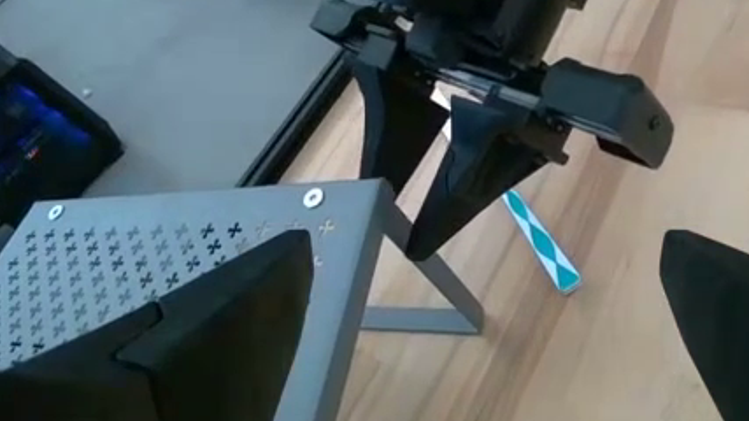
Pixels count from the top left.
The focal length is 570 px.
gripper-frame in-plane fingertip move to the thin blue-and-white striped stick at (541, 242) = right: 5.2 centimeters, down: 11.3 centimeters
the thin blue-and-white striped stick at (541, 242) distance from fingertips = 25.2 centimeters
